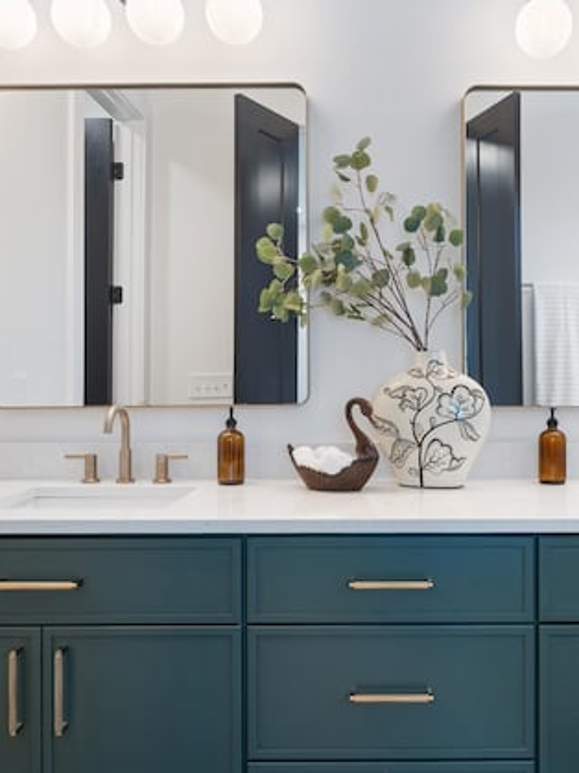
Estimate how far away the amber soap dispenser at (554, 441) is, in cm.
192.9
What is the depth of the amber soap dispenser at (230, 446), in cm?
191.7
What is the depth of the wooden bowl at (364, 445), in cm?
178.7
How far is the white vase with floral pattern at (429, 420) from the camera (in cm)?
183.2
